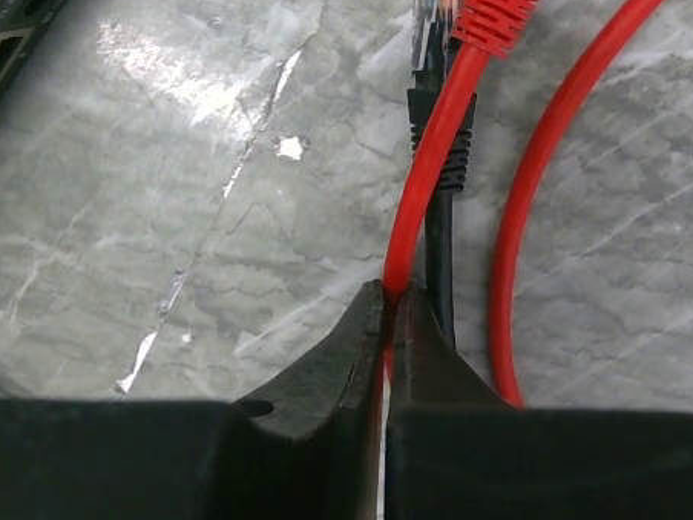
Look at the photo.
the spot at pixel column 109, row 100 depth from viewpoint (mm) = 140
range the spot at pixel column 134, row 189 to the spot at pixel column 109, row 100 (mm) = 21
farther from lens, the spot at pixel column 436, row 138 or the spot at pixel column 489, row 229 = spot at pixel column 489, row 229
